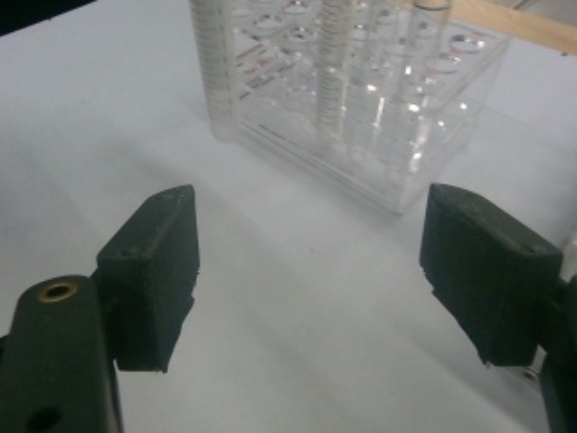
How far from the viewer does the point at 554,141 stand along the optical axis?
25.8 cm

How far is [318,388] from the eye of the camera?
0.166 meters

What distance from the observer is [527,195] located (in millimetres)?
230

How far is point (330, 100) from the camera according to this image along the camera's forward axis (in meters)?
0.210

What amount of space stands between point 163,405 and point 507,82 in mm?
317

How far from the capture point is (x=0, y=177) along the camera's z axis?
246 millimetres

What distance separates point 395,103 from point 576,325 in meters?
0.135

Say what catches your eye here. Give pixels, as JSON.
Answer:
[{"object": "clear rack", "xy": [370, 109]}]

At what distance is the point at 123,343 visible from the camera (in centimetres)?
7.3

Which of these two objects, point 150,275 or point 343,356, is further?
point 343,356

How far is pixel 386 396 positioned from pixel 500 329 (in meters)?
0.102

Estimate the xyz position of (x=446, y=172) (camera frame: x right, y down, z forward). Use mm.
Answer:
(97, -27, 243)

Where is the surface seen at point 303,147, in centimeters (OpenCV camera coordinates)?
(1.0, -4.5, 25.7)

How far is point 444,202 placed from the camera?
9.4cm

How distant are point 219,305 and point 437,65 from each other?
15.7cm

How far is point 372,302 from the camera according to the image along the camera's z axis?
190 millimetres

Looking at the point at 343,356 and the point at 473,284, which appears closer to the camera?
the point at 473,284

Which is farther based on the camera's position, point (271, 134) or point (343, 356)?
point (271, 134)
